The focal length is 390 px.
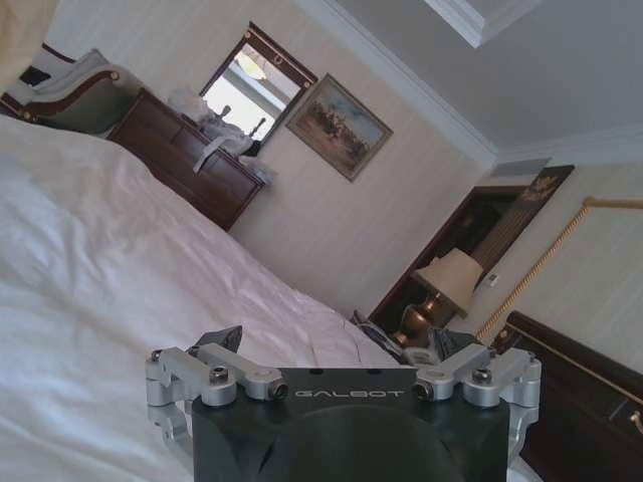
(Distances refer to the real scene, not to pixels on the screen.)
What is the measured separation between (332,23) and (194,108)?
1.481 metres

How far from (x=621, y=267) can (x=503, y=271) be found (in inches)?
30.56

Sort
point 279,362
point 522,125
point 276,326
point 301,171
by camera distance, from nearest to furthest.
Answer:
1. point 279,362
2. point 276,326
3. point 522,125
4. point 301,171

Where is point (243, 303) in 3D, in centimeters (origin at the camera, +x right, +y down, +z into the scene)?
(-20.2, 16.9, 109.2)

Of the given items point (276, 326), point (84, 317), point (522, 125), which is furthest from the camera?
point (522, 125)

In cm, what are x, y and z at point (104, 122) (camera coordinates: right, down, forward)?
(-178.8, -102.5, 330.9)

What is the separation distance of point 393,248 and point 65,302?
3509 mm

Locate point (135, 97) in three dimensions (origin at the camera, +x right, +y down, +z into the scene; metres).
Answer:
(-1.420, -1.139, 3.068)

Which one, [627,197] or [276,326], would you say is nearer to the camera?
[276,326]

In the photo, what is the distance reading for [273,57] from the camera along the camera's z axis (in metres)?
3.491

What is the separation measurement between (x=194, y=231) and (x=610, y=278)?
1886 mm

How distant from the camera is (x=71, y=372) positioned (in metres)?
0.444

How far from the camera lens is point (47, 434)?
367 mm

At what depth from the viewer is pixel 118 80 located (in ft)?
8.987

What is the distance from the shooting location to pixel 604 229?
2070 mm

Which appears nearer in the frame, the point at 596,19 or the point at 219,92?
the point at 596,19

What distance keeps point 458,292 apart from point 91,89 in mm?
2830

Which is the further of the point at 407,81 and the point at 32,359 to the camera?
the point at 407,81

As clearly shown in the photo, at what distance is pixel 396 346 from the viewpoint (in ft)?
7.815

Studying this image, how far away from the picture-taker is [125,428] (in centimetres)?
42.3

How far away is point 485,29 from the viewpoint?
260.1 centimetres

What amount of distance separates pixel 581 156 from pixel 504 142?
37.89 inches

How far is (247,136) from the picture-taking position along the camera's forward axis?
10.731 ft
